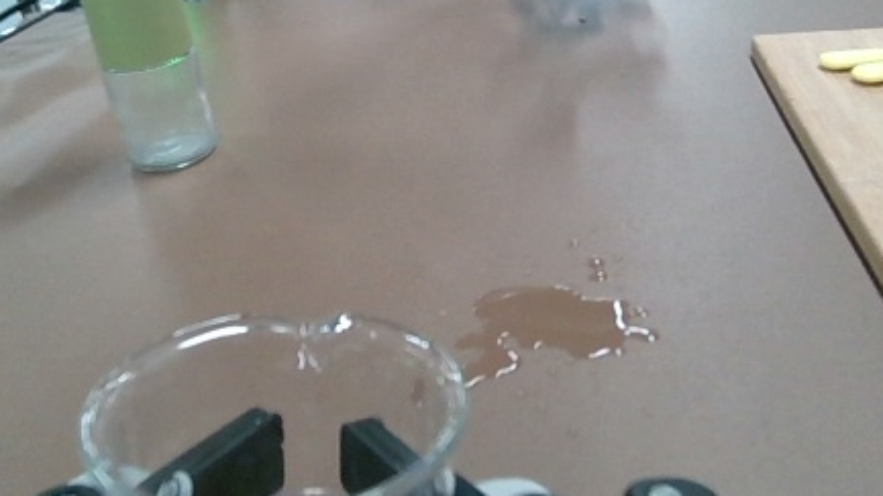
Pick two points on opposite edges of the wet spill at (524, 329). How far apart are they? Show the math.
Actual size ≈ 8.9 cm
Edges: (455, 345), (630, 306)
Size in the image = √((630 − 455)² + (345 − 306)²) = 179 px
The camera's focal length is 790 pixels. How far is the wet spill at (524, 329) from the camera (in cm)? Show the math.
Distance from the camera = focal length × actual size / size in the image = 790 × 8.9 / 179 = 39.3 cm
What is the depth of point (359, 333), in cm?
15.8
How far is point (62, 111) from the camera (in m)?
0.738
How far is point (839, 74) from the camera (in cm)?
54.3
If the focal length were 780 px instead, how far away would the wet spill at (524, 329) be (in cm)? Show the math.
Distance from the camera = focal length × actual size / size in the image = 780 × 8.9 / 179 = 38.8 cm
